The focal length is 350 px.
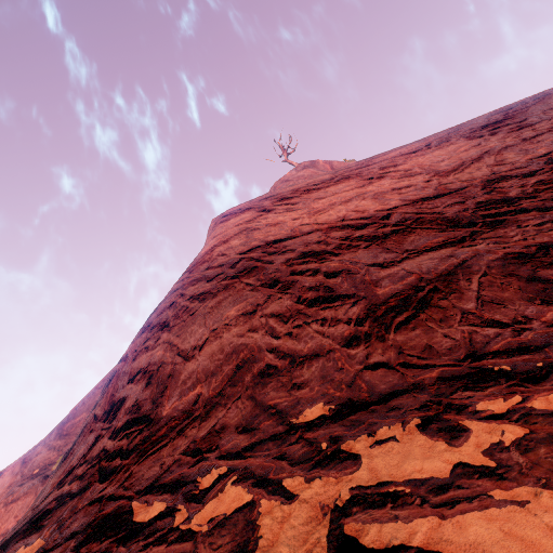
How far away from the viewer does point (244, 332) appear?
187 inches

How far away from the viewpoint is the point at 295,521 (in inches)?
74.3

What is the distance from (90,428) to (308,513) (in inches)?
193

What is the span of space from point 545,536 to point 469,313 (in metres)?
2.30

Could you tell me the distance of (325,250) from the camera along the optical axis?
5855mm

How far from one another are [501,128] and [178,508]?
10.4 meters

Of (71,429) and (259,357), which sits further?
(71,429)

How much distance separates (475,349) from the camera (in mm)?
2813

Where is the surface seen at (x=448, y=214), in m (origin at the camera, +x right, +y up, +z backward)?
(2.84, 1.02, -5.49)

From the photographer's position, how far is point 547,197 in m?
4.74

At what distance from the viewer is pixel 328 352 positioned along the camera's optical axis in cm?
372

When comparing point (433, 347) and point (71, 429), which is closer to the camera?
point (433, 347)

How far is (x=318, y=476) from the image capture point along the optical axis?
2.17 m

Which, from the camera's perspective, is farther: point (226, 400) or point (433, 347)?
point (226, 400)

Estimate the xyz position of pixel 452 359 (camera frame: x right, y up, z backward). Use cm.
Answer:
(150, -71, -282)

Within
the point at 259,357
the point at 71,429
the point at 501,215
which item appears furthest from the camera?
the point at 71,429

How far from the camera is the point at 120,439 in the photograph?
456 centimetres

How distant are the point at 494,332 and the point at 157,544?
300 cm

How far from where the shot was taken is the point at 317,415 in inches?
116

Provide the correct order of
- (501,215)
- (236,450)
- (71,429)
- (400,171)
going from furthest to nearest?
1. (71,429)
2. (400,171)
3. (501,215)
4. (236,450)

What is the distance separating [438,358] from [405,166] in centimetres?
747

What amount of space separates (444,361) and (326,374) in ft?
3.70

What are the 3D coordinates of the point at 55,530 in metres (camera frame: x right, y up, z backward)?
(-2.03, -2.35, -3.39)
